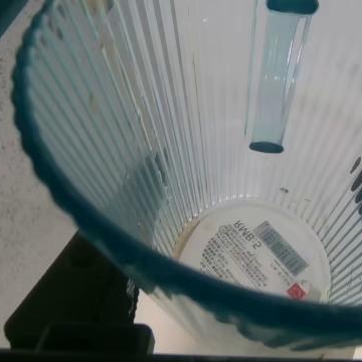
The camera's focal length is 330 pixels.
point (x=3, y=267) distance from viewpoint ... 0.427 m
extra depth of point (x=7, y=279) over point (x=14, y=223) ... 0.061 m
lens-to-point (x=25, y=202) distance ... 0.388 m
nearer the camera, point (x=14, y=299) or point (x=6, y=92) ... point (x=6, y=92)
